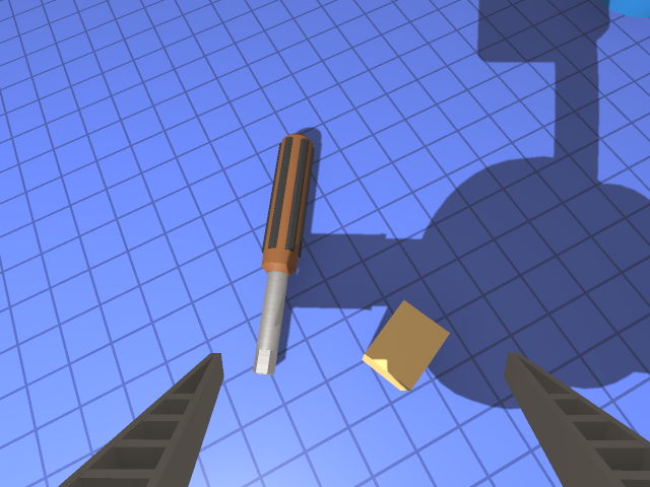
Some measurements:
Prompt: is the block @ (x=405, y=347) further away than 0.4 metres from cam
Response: no

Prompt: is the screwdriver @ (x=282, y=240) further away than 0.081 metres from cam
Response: yes

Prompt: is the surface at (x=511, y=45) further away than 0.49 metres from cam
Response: no

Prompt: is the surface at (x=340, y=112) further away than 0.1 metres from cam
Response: yes

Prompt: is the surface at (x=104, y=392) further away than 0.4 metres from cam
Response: no

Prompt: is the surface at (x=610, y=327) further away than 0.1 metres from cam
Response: yes

